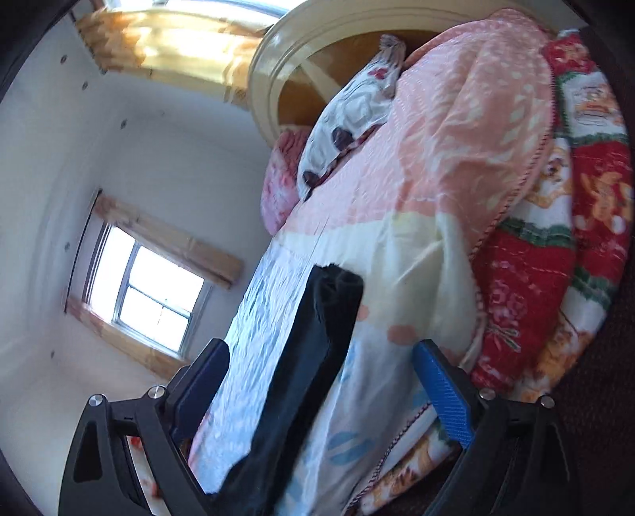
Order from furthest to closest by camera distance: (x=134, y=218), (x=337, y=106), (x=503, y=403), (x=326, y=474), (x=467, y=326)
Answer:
(x=134, y=218) → (x=337, y=106) → (x=326, y=474) → (x=467, y=326) → (x=503, y=403)

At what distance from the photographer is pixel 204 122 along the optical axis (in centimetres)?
172.0

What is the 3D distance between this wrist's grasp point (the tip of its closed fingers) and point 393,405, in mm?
63

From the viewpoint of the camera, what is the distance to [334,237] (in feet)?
1.199

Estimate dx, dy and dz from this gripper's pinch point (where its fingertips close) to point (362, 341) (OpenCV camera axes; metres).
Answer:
(0.025, 0.005, 0.017)

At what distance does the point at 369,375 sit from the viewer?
0.446 feet

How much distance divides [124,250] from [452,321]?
3007mm

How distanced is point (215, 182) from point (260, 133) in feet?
3.530

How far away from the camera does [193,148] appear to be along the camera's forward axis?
2121 mm

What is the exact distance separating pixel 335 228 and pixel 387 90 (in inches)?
15.01

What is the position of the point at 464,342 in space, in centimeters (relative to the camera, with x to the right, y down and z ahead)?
(7.6, 3.6, 10.9)

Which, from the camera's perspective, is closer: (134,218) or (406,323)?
(406,323)

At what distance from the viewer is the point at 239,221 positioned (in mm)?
2347

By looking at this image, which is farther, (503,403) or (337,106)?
(337,106)

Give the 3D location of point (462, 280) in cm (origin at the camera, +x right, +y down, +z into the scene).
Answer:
(7.4, 0.3, 11.2)

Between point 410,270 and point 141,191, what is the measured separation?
9.330 ft

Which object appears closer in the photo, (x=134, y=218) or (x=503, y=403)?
(x=503, y=403)

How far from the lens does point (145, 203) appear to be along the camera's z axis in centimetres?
202.0

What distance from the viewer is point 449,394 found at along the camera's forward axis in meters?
0.075

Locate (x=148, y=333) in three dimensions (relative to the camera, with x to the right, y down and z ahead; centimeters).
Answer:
(-198.8, 69.7, 225.4)

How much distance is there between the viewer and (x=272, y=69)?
73.5 cm

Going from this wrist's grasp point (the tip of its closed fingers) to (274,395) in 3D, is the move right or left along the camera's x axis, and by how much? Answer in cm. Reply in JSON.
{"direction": "left", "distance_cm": 5.8}

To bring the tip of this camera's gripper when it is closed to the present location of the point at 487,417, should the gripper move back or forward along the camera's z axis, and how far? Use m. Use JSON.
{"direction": "back", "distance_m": 0.076}

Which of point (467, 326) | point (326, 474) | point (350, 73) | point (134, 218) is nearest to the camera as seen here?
point (467, 326)

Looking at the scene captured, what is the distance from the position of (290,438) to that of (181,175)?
2.674 meters

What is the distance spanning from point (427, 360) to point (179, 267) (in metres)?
2.706

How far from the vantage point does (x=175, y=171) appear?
2.090 meters
